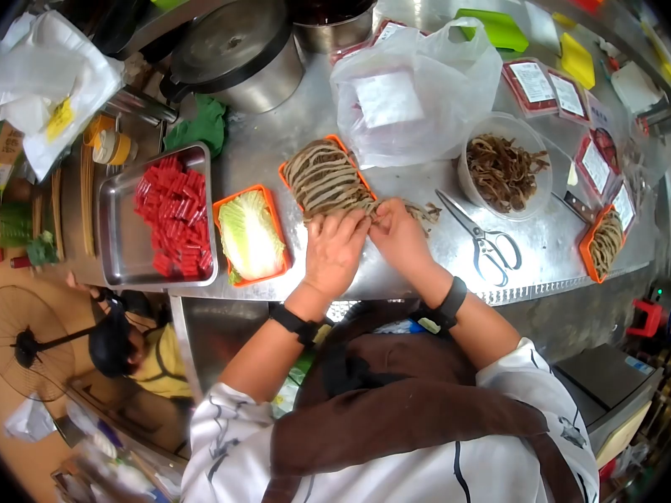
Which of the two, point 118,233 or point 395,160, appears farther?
point 118,233

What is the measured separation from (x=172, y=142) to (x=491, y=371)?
73.4cm

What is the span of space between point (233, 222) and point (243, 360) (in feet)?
0.77

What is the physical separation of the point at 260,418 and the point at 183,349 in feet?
1.65

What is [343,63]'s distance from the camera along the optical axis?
0.35 metres

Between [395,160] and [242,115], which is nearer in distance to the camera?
[395,160]

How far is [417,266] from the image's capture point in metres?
0.33

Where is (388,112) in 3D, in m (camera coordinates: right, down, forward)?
(0.088, -0.230, 0.377)

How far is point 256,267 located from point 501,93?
0.61 m

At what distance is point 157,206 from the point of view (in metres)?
0.47

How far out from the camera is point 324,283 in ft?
1.17

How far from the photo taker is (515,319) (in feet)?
3.69

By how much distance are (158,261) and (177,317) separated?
198 mm

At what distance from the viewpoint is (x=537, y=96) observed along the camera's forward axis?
36.4 centimetres

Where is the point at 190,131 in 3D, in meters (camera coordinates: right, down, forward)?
(-0.306, -0.250, 0.438)

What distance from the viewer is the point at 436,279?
0.32 meters

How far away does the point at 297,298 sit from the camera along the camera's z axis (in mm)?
354

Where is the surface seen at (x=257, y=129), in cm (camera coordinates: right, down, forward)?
(-15.6, -24.4, 46.0)

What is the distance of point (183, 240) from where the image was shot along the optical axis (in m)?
0.47

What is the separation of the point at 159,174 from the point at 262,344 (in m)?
0.41
